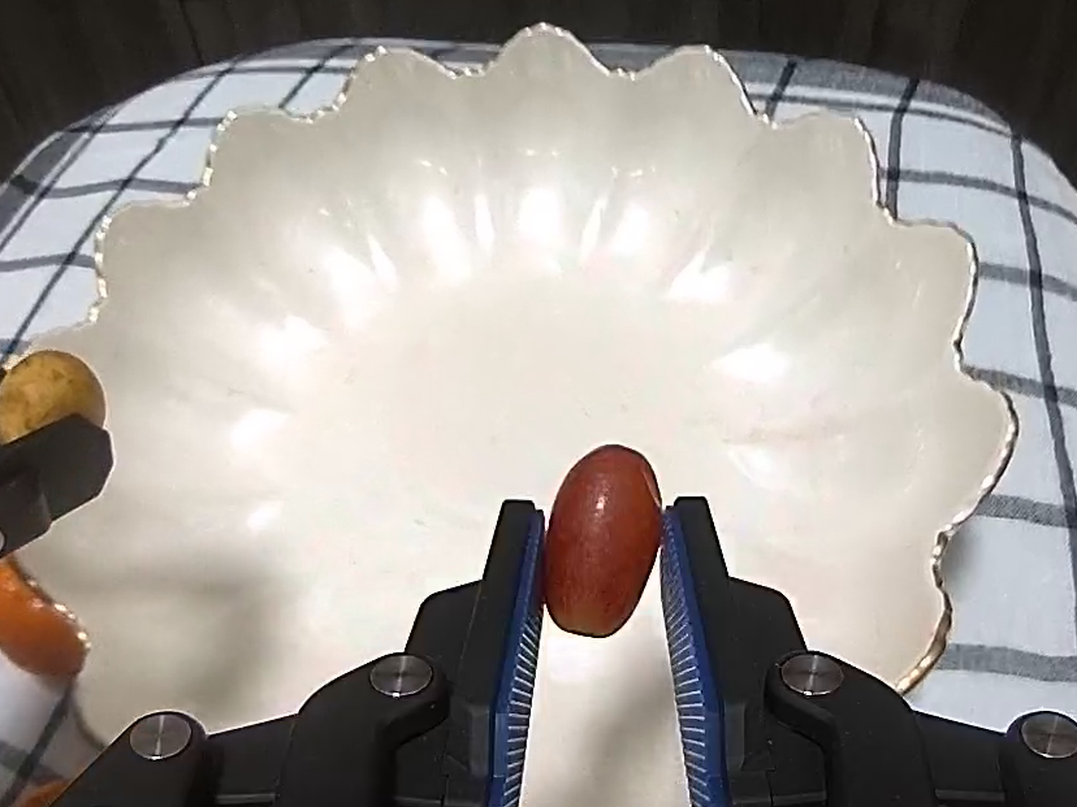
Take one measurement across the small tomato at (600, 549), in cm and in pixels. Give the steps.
Physical size ≈ 3.0 cm
Endpoints: (585, 636), (619, 446)
Apparent size = √((619 - 585)² + (636 - 446)²) = 193 px
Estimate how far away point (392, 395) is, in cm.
26.7
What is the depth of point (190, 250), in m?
0.264
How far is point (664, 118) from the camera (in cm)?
29.3
